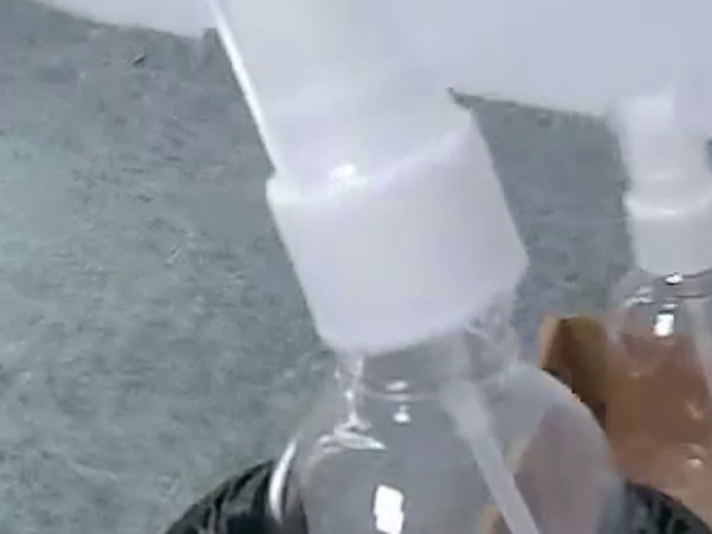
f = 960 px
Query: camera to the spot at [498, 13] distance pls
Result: 53.8 cm
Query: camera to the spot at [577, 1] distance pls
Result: 50.6 cm
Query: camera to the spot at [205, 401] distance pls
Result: 38.3 cm
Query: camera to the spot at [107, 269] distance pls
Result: 45.9 cm
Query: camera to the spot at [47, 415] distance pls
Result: 39.1 cm
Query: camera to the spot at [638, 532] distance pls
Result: 10.9 cm
